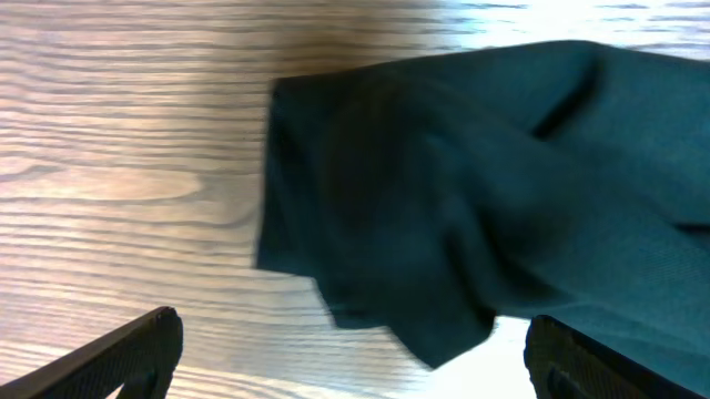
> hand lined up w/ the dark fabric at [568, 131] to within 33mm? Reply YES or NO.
NO
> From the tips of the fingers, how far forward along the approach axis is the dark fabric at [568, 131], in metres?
0.050m ahead.
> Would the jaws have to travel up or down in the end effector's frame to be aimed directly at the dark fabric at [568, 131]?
It's up.
